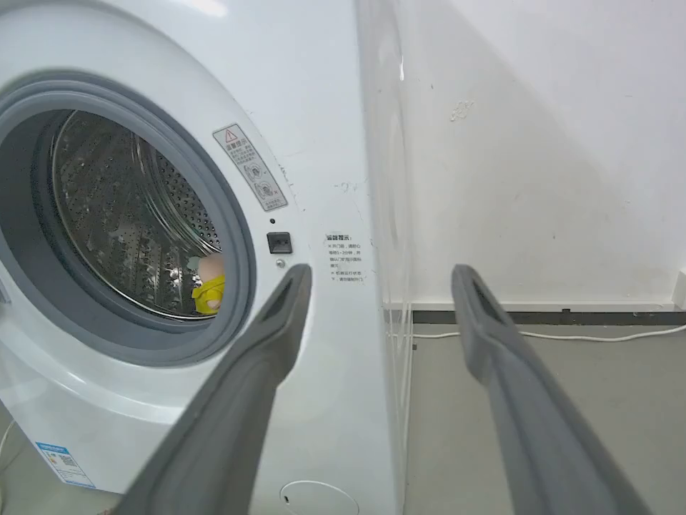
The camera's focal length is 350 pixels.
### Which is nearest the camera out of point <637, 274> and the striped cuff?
not in this picture

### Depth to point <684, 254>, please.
roughly 72.0 cm

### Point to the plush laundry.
<209, 284>

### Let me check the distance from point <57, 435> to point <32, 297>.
roughly 26.2 cm

